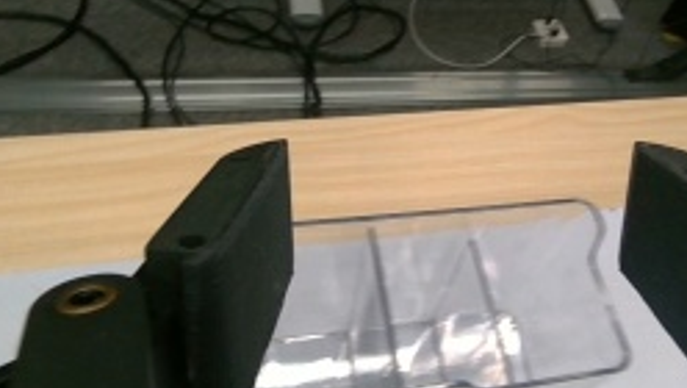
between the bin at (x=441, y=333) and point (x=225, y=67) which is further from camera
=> point (x=225, y=67)
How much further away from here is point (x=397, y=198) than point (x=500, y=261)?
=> 0.122 meters
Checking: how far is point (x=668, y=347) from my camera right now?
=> 0.292 meters
